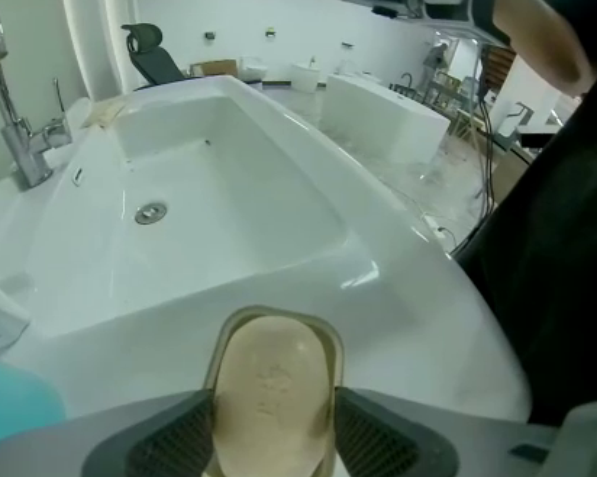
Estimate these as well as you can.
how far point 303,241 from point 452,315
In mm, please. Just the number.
187

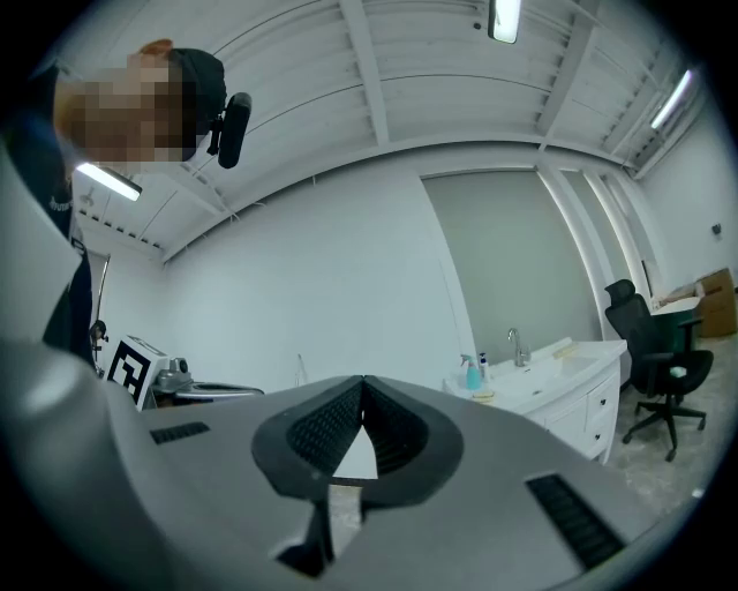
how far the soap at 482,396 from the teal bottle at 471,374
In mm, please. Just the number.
196

